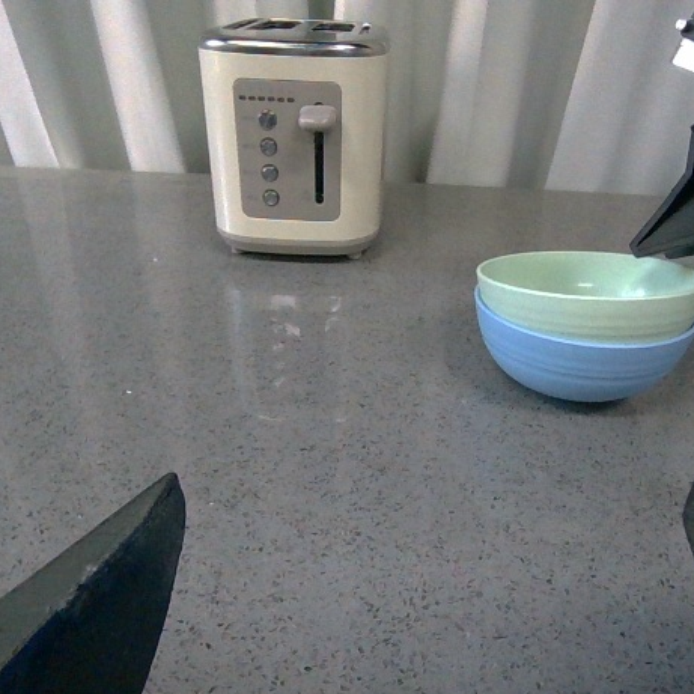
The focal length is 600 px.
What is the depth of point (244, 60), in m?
0.458
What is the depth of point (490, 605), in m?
0.252
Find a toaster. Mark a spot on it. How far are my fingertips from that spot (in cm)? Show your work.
Where the fingertips would meet: pixel (425, 496), depth ≈ 10.2 cm
Toaster: pixel (294, 89), depth ≈ 46.6 cm
Ahead = object depth - fingertip depth = 46.6 - 10.2 = 36.4 cm
Right of the fingertips ≈ -7.0 cm
Down from the fingertips ≈ -24.0 cm
Distance = √(ahead² + right² + down²) = √(36.4² + (-7.0)² + (-24.0)²) = 44.2 cm
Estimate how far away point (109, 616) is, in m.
0.076
